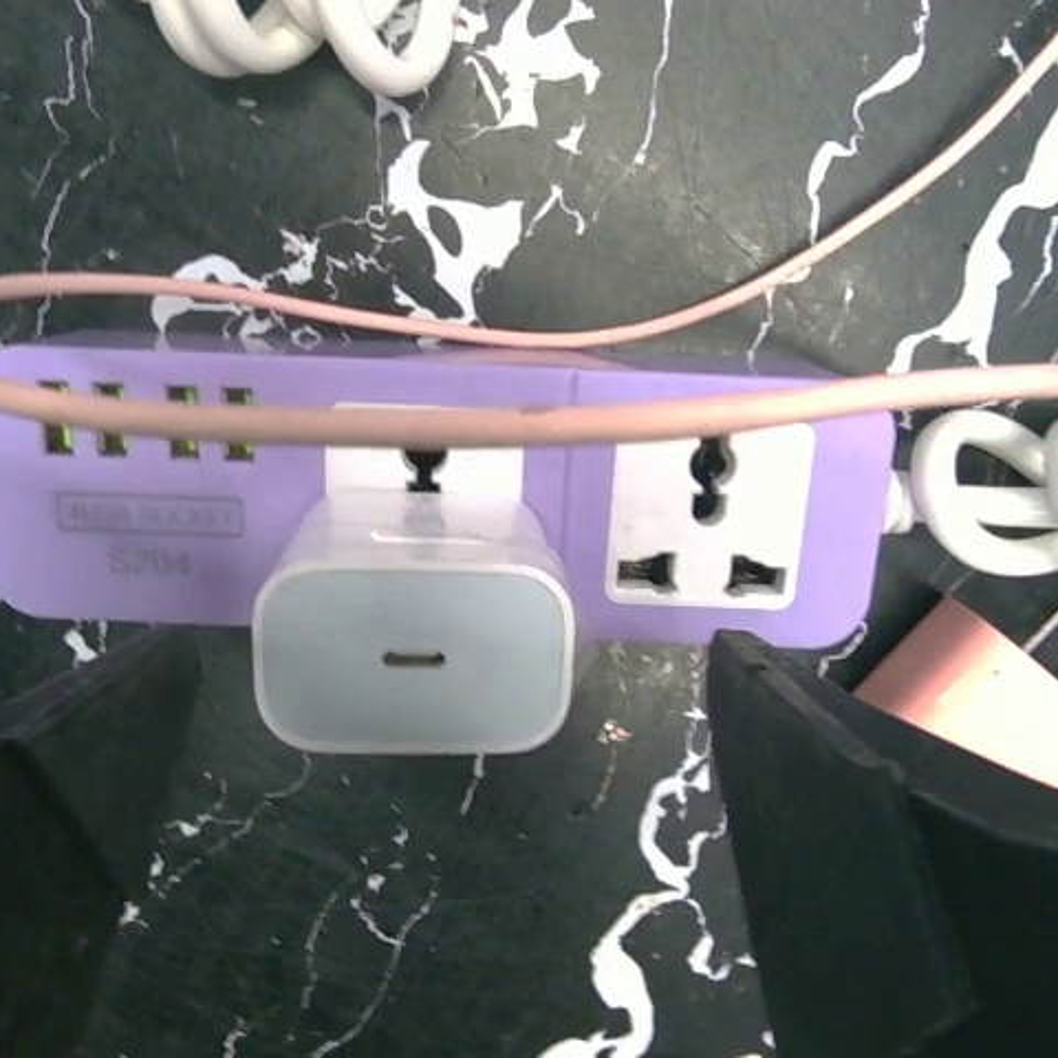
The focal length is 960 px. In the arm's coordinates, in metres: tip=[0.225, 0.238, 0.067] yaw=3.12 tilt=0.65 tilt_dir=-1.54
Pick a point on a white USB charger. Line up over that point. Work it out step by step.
White USB charger: at (415, 629)
Going straight down, the gripper lands at: (444, 651)
Gap right in the picture ~ -0.002 m
Gap up in the picture ~ 0.010 m
Picture right, in the arm's axes = (cos(yaw), sin(yaw)) = (cos(3.12), sin(3.12)) = (-1.000, 0.022)
Picture up, in the arm's axes = (-sin(yaw), cos(yaw)) = (-0.022, -1.000)
Move = gap right * picture right + gap up * picture up = -0.002 * (-1.000, 0.022) + 0.010 * (-0.022, -1.000) = (0.002, -0.010) m
New position = tip + move = (0.225, 0.238) + (0.002, -0.010) = (0.227, 0.228) m
Distance to move = sqrt(0.002**2 + (-0.010)**2) = 0.010 m
Lined up to begin with (within 0.02 m)? 0.010 < 0.02, so yes
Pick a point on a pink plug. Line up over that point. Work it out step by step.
Pink plug: at (992, 721)
Going straight down, the gripper lands at: (444, 651)
Gap right in the picture ~ 0.103 m
Gap up in the picture ~ -0.025 m
Picture right, in the arm's axes = (cos(yaw), sin(yaw)) = (cos(3.12), sin(3.12)) = (-1.000, 0.022)
Picture up, in the arm's axes = (-sin(yaw), cos(yaw)) = (-0.022, -1.000)
Move = gap right * picture right + gap up * picture up = 0.103 * (-1.000, 0.022) + (-0.025) * (-0.022, -1.000) = (-0.102, 0.027) m
New position = tip + move = (0.225, 0.238) + (-0.102, 0.027) = (0.123, 0.265) m
Distance to move = sqrt((-0.102)**2 + 0.027**2) = 0.106 m
Lined up to begin with (within 0.02 m)? 0.106 >= 0.02, so no
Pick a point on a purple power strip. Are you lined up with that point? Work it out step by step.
Purple power strip: at (111, 499)
Going straight down, the gripper lands at: (444, 651)
Gap right in the picture ~ -0.059 m
Gap up in the picture ~ 0.020 m
Picture right, in the arm's axes = (cos(yaw), sin(yaw)) = (cos(3.12), sin(3.12)) = (-1.000, 0.022)
Picture up, in the arm's axes = (-sin(yaw), cos(yaw)) = (-0.022, -1.000)
Move = gap right * picture right + gap up * picture up = -0.059 * (-1.000, 0.022) + 0.020 * (-0.022, -1.000) = (0.059, -0.021) m
New position = tip + move = (0.225, 0.238) + (0.059, -0.021) = (0.284, 0.217) m
Distance to move = sqrt(0.059**2 + (-0.021)**2) = 0.063 m
Lined up (within 0.02 m)? 0.063 >= 0.02, so no
